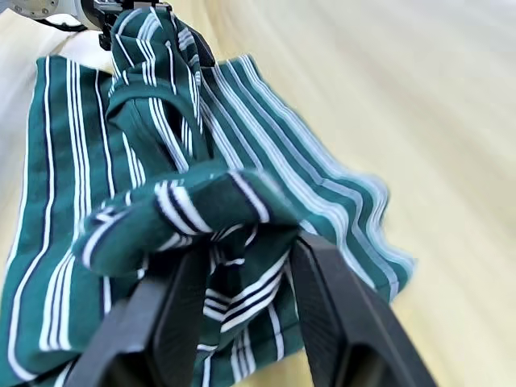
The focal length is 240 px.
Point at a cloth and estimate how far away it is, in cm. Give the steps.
Pixel: (167, 155)
Edges: (22, 197), (386, 197)
Apparent size = 386 − 22 = 364 px
True size ≈ 26.2 cm
Depth = focal length × true size / apparent size = 240 × 26.2 / 364 = 17.3 cm
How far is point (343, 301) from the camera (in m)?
0.060
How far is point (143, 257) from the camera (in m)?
0.070
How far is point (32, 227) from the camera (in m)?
0.165
